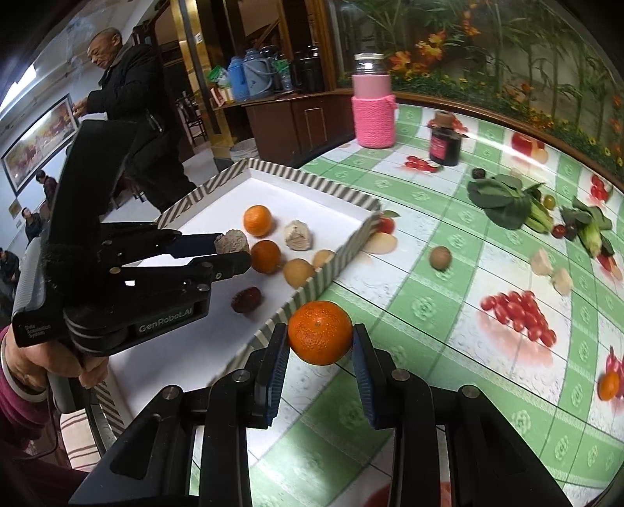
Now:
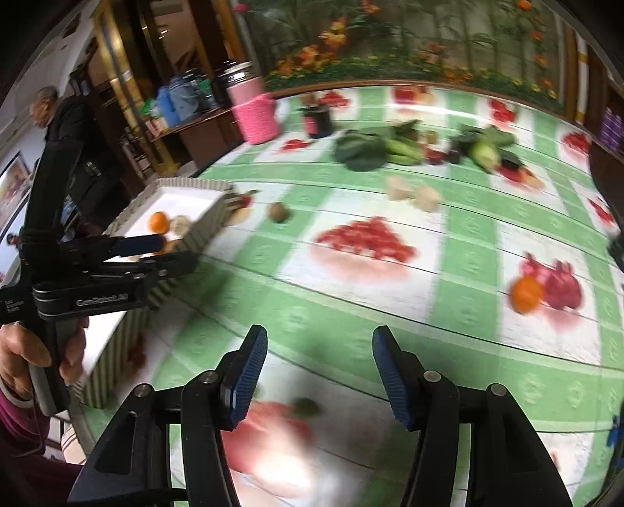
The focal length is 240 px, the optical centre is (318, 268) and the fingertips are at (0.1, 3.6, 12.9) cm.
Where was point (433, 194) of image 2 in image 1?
[568, 278]
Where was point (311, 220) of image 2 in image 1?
[473, 277]
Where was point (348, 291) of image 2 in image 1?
[513, 372]
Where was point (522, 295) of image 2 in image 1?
[609, 387]
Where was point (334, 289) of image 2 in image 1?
[502, 367]
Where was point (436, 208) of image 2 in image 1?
[568, 292]
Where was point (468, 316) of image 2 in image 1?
[577, 400]
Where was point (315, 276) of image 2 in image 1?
[486, 350]
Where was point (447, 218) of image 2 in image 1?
[571, 304]
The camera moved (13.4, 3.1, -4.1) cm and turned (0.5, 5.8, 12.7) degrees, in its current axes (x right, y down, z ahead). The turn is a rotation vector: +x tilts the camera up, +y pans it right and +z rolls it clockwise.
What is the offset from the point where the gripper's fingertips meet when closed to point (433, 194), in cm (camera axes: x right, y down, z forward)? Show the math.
Match in image 1: (568, 278)
Lens distortion: too large to triangulate
Estimated depth ≈ 21.6 cm
Right of the camera ≈ 11.6 cm
Down from the camera ≈ -7.5 cm
From the fingertips = (right, down, depth) - fingertips = (11.6, -7.5, 21.6) - (0.1, 3.6, 12.9) = (11.5, -11.1, 8.7) cm
Between the fingers? no
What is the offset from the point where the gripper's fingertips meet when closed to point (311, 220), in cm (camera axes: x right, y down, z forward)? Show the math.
Match in image 1: (473, 277)
Lens distortion: too large to triangulate
Estimated depth ≈ 25.3 cm
Right of the camera ≈ -0.8 cm
Down from the camera ≈ -5.2 cm
From the fingertips = (right, down, depth) - fingertips = (-0.8, -5.2, 25.3) - (0.1, 3.6, 12.9) = (-0.9, -8.8, 12.4) cm
Between the fingers? no
